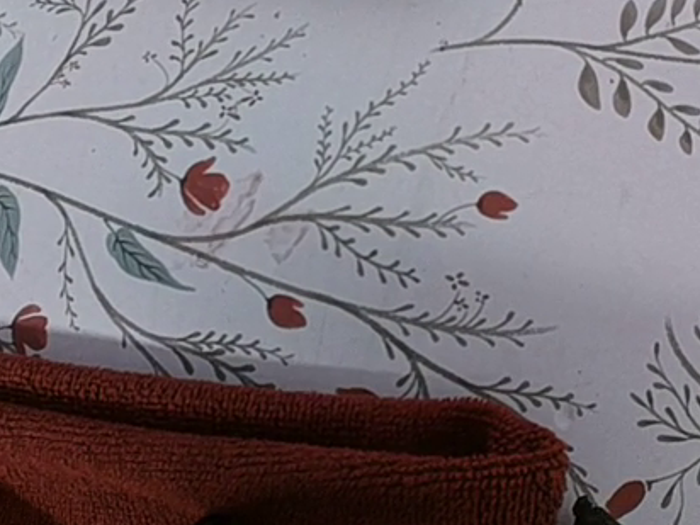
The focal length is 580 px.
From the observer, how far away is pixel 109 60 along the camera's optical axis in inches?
4.94

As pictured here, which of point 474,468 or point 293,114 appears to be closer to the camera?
point 474,468

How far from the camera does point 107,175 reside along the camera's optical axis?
0.394 ft

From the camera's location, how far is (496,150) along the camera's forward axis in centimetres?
10.7

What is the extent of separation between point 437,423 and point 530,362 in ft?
0.071

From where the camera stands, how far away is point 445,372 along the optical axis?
0.102 m

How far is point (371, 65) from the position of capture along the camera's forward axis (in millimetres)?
114

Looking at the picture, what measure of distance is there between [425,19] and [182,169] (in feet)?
0.196

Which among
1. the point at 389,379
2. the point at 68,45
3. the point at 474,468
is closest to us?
the point at 474,468

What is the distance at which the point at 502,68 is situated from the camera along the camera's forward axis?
10.9cm

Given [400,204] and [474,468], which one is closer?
[474,468]

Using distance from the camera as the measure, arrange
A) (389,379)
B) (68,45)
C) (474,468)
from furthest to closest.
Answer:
(68,45), (389,379), (474,468)

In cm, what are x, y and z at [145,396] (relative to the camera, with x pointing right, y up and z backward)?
(-3.7, -2.4, -9.8)

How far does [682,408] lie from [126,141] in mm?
127

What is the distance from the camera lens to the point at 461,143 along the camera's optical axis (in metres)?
0.108

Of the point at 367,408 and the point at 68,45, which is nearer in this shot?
the point at 367,408

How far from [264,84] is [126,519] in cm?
9.0

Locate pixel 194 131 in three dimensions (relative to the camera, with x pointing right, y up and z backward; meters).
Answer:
(-0.033, 0.027, -0.118)

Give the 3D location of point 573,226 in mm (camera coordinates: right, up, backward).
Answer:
(42, 7, -102)

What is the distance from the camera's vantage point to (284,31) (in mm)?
119

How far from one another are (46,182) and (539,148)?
0.109 metres

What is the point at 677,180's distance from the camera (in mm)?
100

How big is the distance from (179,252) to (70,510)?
0.184ft
